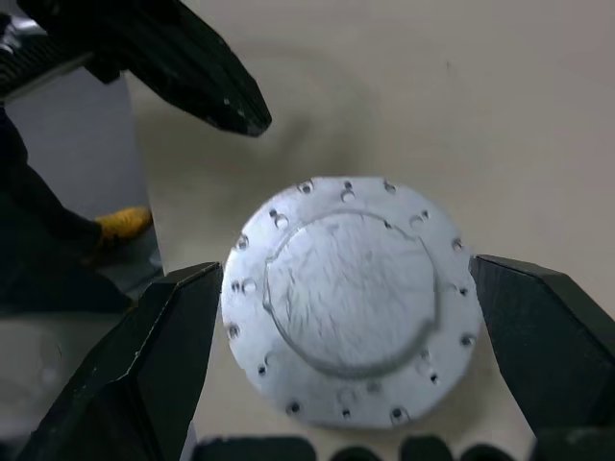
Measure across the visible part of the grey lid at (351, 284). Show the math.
Actual size ≈ 8.3 cm
Opposite edges: (351, 177), (351, 427)
Apparent size = 427 - 177 = 250 px
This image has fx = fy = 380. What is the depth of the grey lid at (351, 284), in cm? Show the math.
Distance = focal length × actual size / apparent size = 380 × 8.3 / 250 = 12.6 cm
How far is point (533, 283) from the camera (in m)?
0.077
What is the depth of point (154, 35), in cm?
13.2
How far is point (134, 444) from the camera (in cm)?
6.0
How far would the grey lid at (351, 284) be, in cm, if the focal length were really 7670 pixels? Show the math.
Distance = focal length × actual size / apparent size = 7670 × 8.3 / 250 = 254.6 cm
